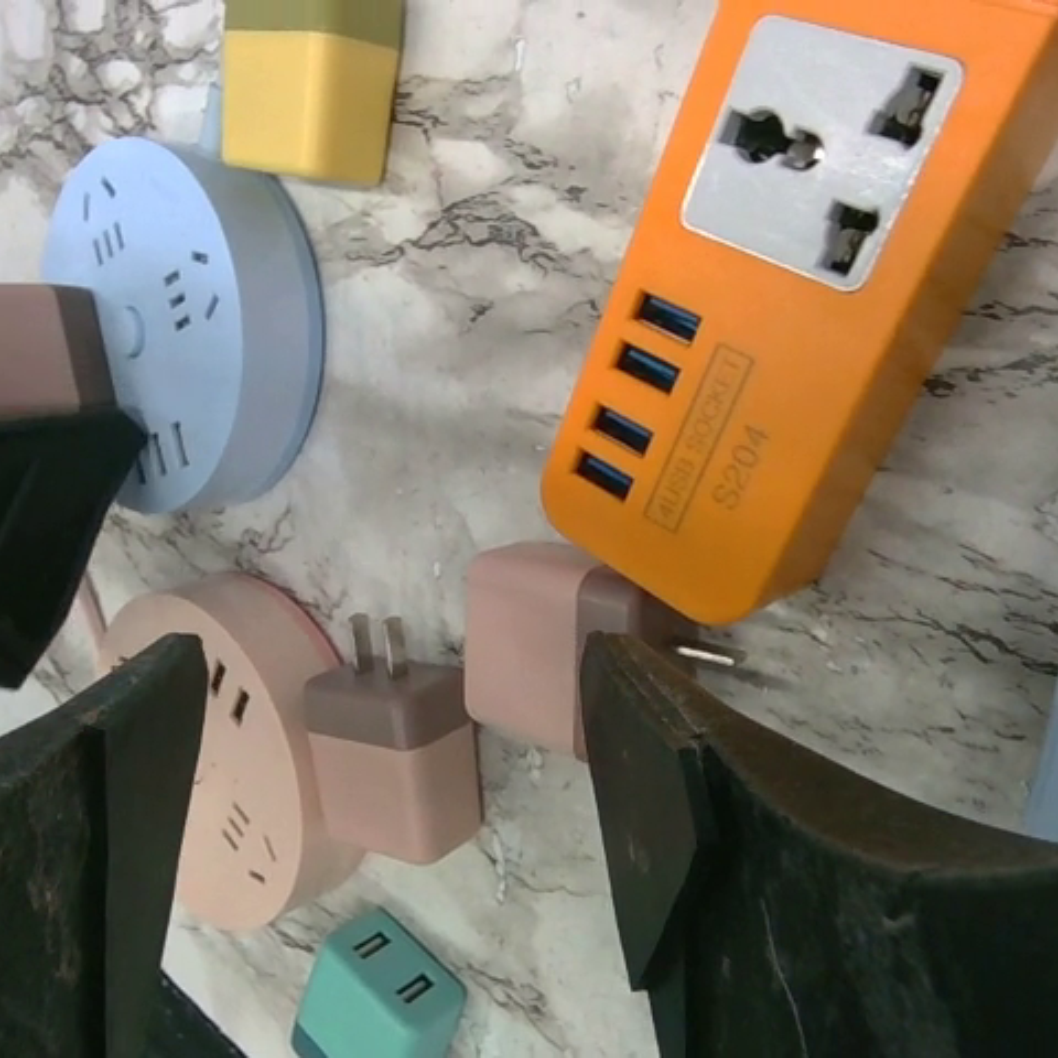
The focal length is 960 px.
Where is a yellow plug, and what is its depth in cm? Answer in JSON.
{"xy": [311, 49], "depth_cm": 21.6}
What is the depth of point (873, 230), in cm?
14.2
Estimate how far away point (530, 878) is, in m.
0.248
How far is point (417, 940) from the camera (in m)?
0.281
